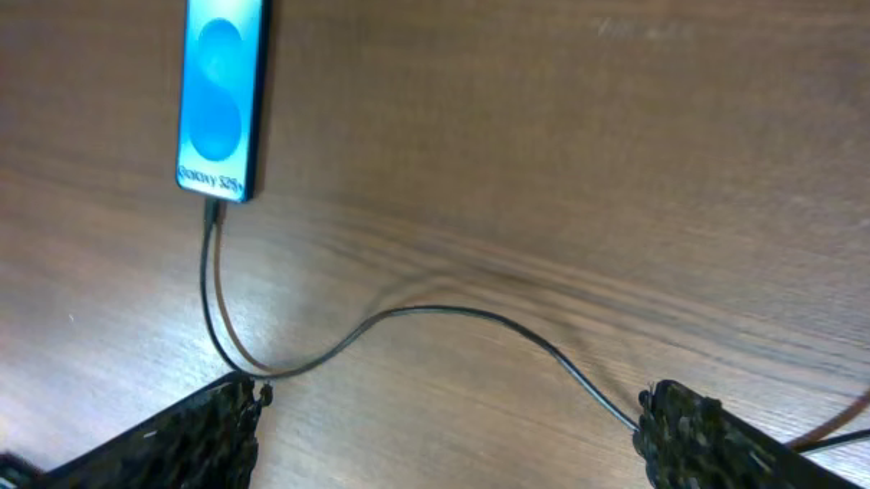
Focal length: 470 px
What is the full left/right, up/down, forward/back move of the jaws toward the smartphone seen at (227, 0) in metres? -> Left: 0.167 meters, up: 0.082 meters and forward: 0.300 meters
